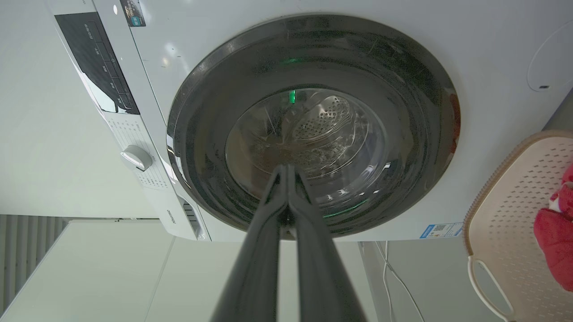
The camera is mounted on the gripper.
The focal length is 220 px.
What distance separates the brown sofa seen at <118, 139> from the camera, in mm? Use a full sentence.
I'd need a view that shows the brown sofa, and this one doesn't.
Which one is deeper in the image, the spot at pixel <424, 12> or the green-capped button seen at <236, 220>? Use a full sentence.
The camera can't see the green-capped button from here.
dist the spot at pixel <372, 18> to the spot at pixel <404, 156>, in mm? Use a full sentence.
A string stretched from the spot at pixel <372, 18> to the spot at pixel <404, 156> would measure 232 millimeters.
At which pixel can you see the basket, and how far away, in mm?
<505, 210>, 425 millimeters
Tell me the distance between the camera and the spot at pixel <390, 96>. Report lengths in mm. Use a full sentence.
From the lens, the spot at pixel <390, 96> is about 322 millimeters away.
